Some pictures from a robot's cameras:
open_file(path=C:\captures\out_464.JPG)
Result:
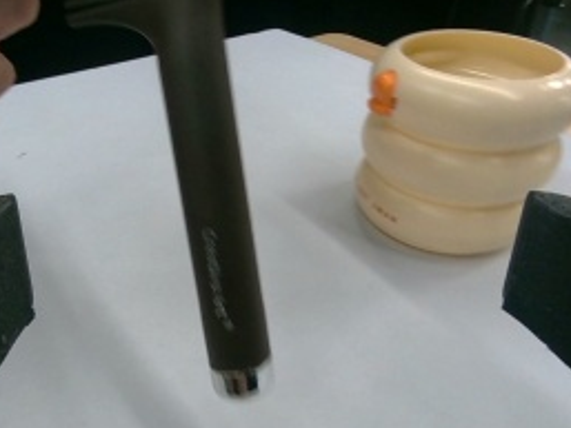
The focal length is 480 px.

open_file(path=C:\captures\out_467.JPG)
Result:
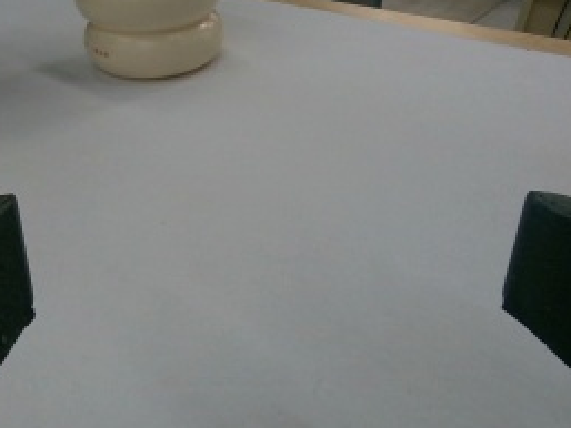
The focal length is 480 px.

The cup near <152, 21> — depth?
30.6 centimeters

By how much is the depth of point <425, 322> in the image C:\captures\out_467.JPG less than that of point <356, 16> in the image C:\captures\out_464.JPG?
102.8 centimeters

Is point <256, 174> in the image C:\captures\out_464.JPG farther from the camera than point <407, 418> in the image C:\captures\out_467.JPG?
yes

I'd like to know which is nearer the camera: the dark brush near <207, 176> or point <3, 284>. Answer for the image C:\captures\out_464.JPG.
point <3, 284>

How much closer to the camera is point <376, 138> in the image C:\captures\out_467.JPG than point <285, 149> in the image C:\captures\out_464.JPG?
10.3 centimeters

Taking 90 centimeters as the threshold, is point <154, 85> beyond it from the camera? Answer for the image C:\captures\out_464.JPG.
no

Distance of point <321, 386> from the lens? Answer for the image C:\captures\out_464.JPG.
20.9 centimeters

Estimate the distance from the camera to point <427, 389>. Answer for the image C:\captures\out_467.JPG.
15.2 centimeters

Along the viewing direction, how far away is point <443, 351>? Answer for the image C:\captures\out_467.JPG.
16.4 centimeters

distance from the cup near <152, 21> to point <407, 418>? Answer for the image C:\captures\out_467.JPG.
27.4 centimeters

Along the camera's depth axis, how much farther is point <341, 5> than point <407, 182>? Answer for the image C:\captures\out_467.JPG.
29.8 centimeters

